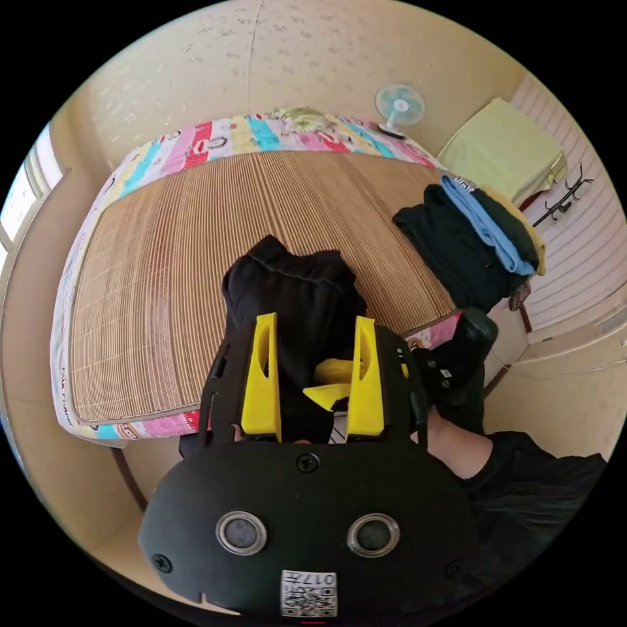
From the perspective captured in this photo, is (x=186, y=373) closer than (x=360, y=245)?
Yes

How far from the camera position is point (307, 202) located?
16.07 inches

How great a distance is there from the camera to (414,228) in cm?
38.4

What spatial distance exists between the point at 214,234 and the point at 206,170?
333 mm

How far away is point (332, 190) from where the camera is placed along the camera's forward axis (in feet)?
1.461

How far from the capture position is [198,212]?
350mm

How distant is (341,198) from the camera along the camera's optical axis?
439 millimetres

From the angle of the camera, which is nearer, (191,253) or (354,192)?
(191,253)

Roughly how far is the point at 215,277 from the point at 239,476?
0.339 metres

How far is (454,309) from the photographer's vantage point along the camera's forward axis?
360mm

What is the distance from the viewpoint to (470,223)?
0.990ft

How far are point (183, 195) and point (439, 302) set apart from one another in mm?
725

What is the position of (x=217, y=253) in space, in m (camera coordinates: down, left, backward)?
(-0.133, 0.198, -0.323)

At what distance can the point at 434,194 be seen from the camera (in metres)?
0.351

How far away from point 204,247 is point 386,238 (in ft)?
1.372

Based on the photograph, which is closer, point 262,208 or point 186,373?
point 186,373

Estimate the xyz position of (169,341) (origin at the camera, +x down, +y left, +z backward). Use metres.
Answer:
(0.036, 0.254, -0.256)

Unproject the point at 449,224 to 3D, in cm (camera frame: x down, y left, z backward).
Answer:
(-23.0, -31.7, -33.9)

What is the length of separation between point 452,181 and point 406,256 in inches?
9.23

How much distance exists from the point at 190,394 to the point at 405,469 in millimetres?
308

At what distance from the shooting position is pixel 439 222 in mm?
349
